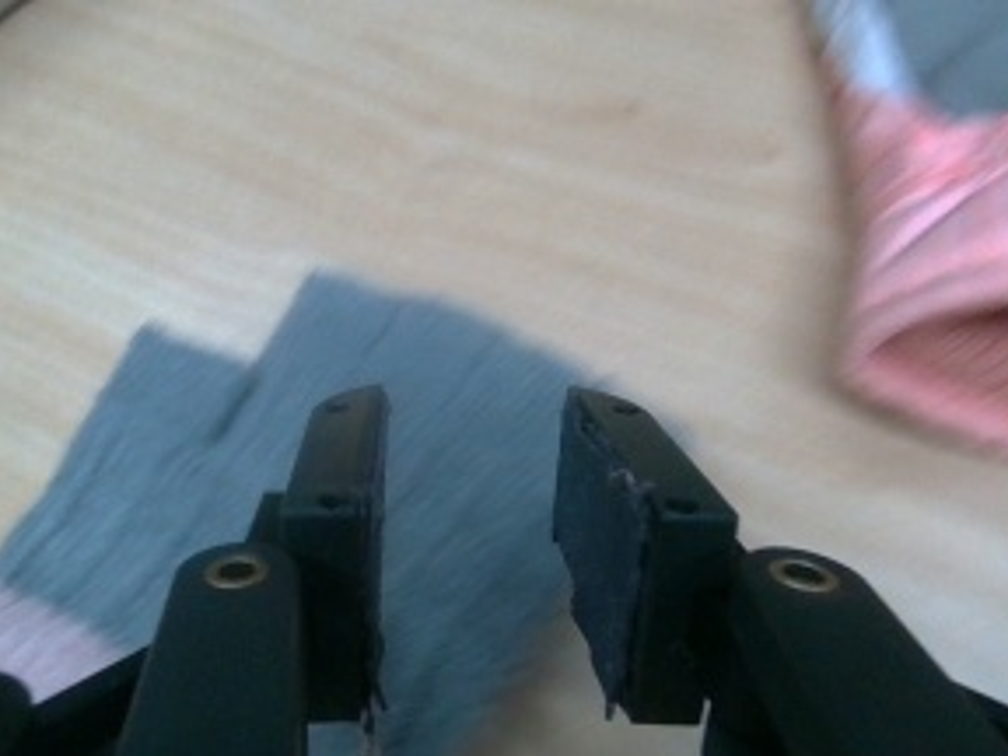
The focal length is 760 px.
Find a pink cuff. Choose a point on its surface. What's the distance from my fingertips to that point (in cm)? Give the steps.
Where the fingertips would meet: pixel (457, 477), depth ≈ 11.2 cm
Pink cuff: pixel (995, 323), depth ≈ 14.6 cm
Ahead = object depth − fingertip depth = 14.6 − 11.2 = 3.4 cm
Right of the fingertips ≈ 10.8 cm
Down from the fingertips ≈ -2.7 cm
Distance = √(ahead² + right² + down²) = √(3.4² + 10.8² + (-2.7)²) = 11.6 cm
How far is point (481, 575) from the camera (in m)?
0.143
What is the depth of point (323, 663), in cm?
7.4
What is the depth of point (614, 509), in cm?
8.0
